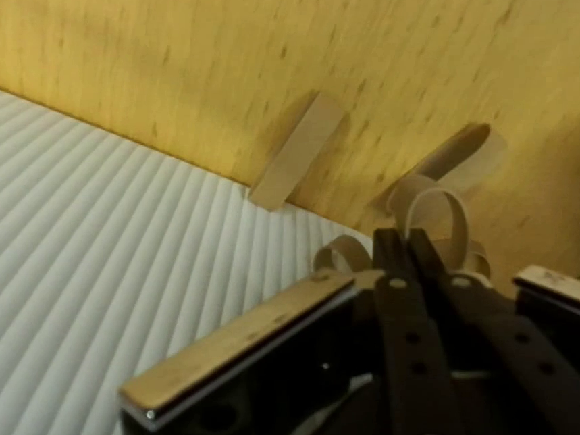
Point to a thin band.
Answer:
(459, 222)

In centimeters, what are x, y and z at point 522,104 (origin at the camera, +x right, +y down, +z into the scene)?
(9.3, -4.5, 19.2)

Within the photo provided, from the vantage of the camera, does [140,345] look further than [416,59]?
No

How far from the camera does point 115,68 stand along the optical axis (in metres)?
0.202

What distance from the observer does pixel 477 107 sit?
195 millimetres

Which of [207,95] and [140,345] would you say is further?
[207,95]

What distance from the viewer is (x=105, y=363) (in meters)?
0.126

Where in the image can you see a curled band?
[445, 155]

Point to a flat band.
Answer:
(298, 151)

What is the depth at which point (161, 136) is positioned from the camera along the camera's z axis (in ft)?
0.715

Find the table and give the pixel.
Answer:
(156, 42)

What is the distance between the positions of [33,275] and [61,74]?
10.2cm

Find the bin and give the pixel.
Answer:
(57, 259)

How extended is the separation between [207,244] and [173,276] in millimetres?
23

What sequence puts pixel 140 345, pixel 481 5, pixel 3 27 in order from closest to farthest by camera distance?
pixel 140 345 < pixel 481 5 < pixel 3 27

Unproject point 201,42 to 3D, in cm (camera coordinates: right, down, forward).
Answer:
(-3.4, -6.7, 19.3)

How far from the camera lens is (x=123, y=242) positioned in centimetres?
16.4

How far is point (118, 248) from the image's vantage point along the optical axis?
0.161 meters

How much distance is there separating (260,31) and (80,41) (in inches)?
2.80

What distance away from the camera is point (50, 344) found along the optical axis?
0.410 ft

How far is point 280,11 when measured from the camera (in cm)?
18.3

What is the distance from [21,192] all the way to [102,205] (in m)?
0.024
